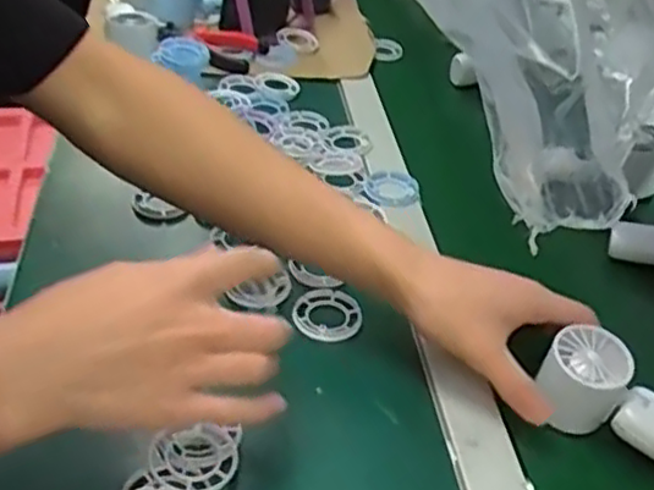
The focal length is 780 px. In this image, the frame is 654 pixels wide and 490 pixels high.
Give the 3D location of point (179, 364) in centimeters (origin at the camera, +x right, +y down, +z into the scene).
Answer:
(-7.8, 6.3, 41.5)

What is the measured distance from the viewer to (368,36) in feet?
3.44

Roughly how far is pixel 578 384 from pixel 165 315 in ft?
0.96

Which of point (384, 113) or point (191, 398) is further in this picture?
point (384, 113)

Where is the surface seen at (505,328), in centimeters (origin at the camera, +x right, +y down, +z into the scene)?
(11.9, 5.5, 51.5)

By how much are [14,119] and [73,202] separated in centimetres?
50.9

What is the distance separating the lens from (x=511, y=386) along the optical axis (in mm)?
493

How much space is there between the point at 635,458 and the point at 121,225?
45.0 cm

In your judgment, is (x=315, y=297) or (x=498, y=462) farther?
(x=315, y=297)

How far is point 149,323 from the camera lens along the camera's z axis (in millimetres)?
395

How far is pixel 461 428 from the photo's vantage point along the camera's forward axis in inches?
20.17

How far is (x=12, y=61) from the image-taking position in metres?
0.58

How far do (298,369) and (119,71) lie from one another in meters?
0.25

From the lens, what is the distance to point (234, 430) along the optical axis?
0.49 metres

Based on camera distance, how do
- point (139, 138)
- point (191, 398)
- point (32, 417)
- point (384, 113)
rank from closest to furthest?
point (32, 417)
point (191, 398)
point (139, 138)
point (384, 113)

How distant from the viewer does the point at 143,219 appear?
68.4 centimetres

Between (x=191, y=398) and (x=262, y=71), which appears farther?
(x=262, y=71)

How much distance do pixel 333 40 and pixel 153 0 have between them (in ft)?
0.79

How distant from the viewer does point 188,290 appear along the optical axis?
0.43m

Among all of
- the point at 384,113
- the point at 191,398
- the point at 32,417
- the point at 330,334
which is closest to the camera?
the point at 32,417

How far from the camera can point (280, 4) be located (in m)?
1.04

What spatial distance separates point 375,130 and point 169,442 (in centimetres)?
45.4

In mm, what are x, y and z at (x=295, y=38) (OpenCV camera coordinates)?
(-42, -273, 1034)
